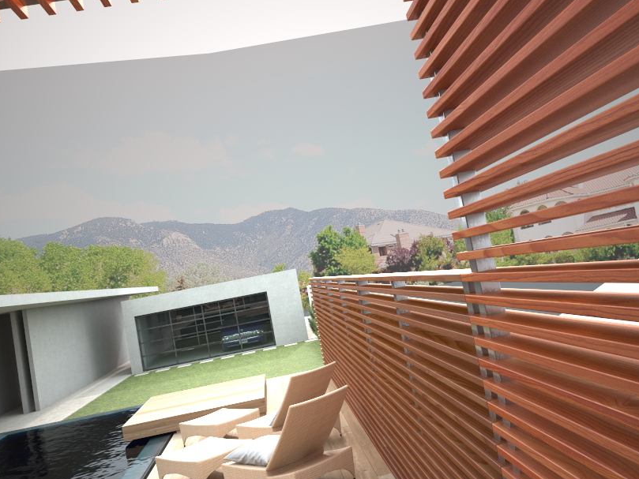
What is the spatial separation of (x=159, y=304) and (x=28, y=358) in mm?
6338

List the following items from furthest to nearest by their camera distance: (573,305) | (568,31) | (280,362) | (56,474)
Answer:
(280,362)
(56,474)
(573,305)
(568,31)

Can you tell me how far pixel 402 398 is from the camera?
4.93 meters

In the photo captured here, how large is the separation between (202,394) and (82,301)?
16961mm

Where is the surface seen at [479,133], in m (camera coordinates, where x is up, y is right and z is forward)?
(0.37, 0.56, 2.41)

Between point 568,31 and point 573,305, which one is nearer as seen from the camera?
point 568,31

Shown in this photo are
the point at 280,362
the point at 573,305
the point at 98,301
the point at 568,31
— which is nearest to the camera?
the point at 568,31

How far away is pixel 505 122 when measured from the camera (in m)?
2.28

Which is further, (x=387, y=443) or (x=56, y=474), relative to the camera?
(x=56, y=474)

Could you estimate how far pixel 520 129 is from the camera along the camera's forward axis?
1943 millimetres

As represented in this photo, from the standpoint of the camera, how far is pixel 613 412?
68.4 inches

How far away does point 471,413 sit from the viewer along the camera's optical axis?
122 inches

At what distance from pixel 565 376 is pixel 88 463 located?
8228 mm

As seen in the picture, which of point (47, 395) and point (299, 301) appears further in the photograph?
point (299, 301)

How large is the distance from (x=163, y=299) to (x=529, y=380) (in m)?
25.7

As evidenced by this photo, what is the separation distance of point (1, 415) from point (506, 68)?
22.6 m

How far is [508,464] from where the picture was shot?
9.31 feet

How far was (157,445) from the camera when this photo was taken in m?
9.42

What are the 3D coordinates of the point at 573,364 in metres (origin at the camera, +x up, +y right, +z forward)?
(-0.34, 0.69, 1.93)

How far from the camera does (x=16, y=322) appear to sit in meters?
20.9

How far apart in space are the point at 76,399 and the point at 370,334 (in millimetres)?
17999

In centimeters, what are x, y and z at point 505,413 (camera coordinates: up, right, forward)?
(-64, 68, 261)

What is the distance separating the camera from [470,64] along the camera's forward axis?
2451 millimetres
